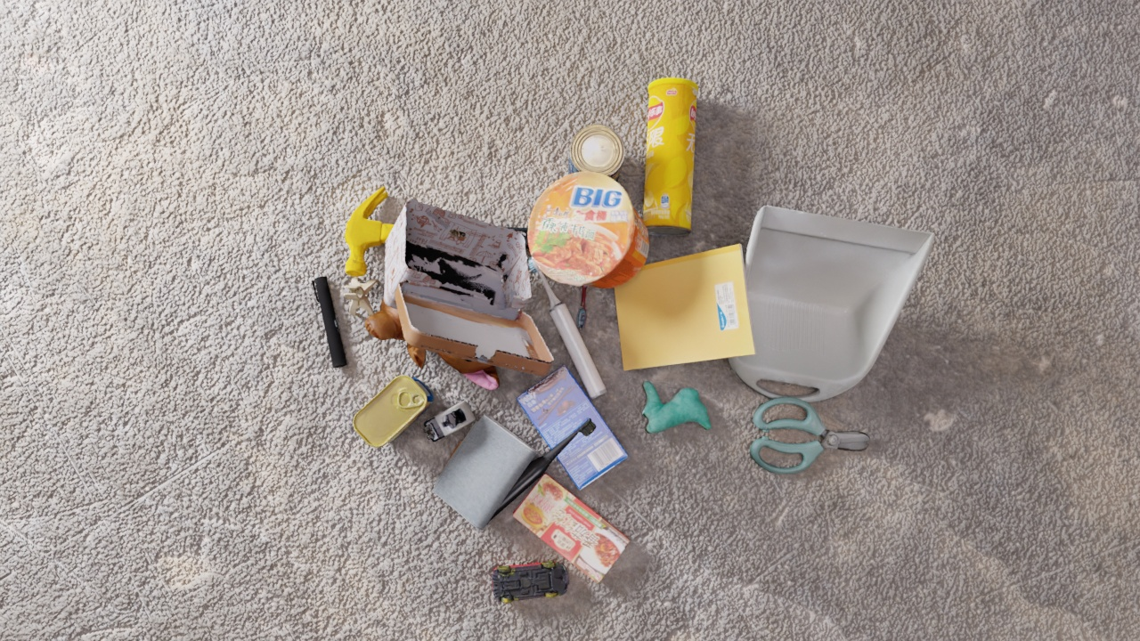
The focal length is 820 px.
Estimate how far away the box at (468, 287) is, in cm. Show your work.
Edge pixels: (408, 201), (544, 374)
True size across the line of sight ≈ 27.3 cm
Size in pixels = √((544 − 408)² + (374 − 201)²) = 220 px
Depth = focal length × true size ÷ size in pixels = 820 × 27.3 ÷ 220 = 101.8 cm
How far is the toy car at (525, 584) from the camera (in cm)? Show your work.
Edge pixels: (491, 585), (568, 578)
True size across the line of sight ≈ 10.6 cm
Size in pixels = √((568 − 491)² + (585 − 578)²) = 77 px
Depth = focal length × true size ÷ size in pixels = 820 × 10.6 ÷ 77 = 112.9 cm
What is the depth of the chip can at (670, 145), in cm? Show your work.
Edge pixels: (673, 77), (666, 232)
True size across the line of sight ≈ 22.0 cm
Size in pixels = √((673 − 666)² + (232 − 77)²) = 155 px
Depth = focal length × true size ÷ size in pixels = 820 × 22.0 ÷ 155 = 116.4 cm
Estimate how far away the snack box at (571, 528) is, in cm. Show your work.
Edge pixels: (527, 495), (613, 564)
True size across the line of sight ≈ 15.5 cm
Size in pixels = √((613 − 527)² + (564 − 495)²) = 110 px
Depth = focal length × true size ÷ size in pixels = 820 × 15.5 ÷ 110 = 115.5 cm
